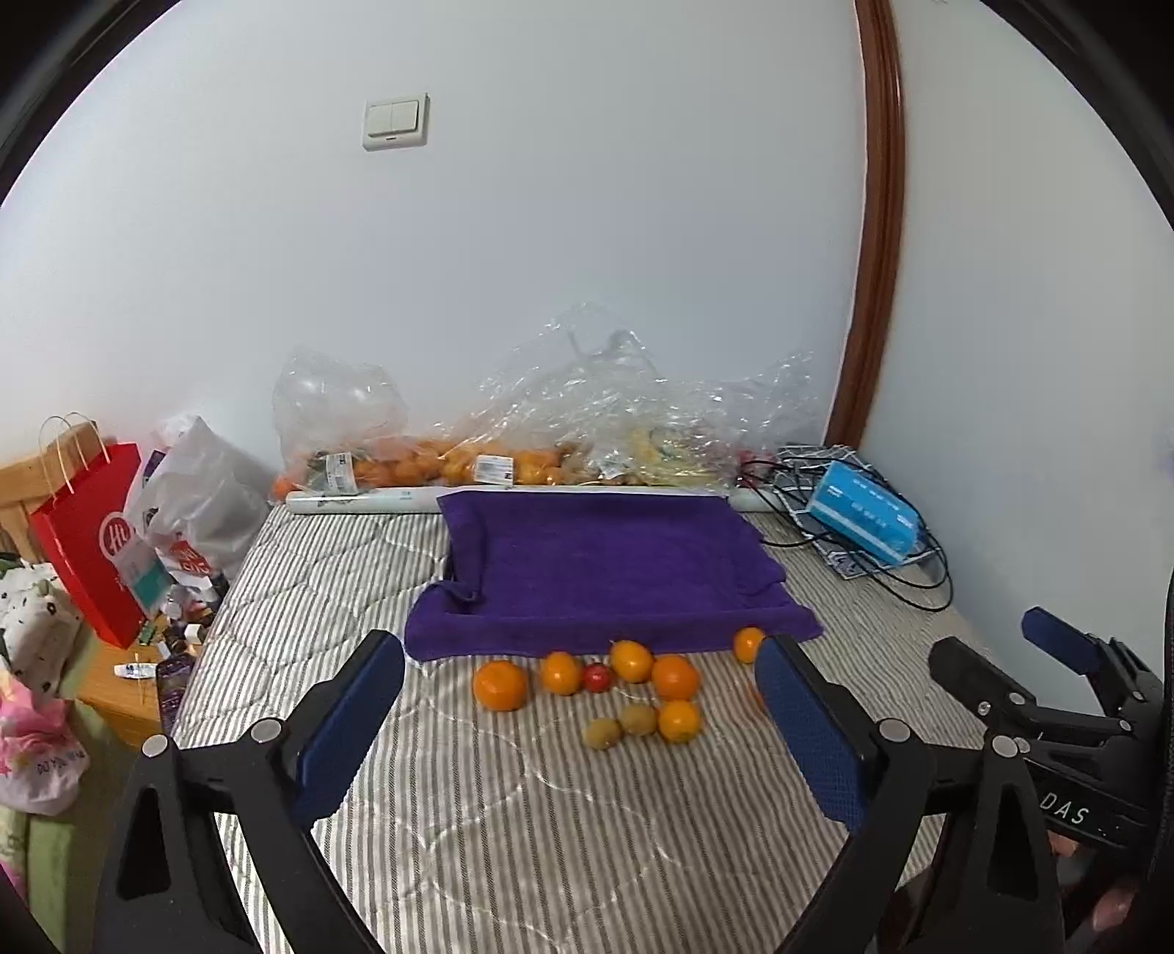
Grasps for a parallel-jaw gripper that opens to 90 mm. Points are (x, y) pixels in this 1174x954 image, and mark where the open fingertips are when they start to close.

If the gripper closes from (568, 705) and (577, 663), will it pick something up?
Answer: Yes

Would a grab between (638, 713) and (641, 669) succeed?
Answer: No

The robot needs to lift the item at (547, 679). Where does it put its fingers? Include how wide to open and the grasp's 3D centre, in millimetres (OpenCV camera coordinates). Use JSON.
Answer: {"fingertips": [[580, 707], [584, 662]], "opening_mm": 46, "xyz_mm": [2, 142, 349]}

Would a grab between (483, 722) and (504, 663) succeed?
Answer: Yes

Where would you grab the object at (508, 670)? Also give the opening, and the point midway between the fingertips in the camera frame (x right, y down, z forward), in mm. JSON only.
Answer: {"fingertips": [[471, 665], [541, 715]], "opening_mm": 76, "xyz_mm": [-60, 145, 337]}

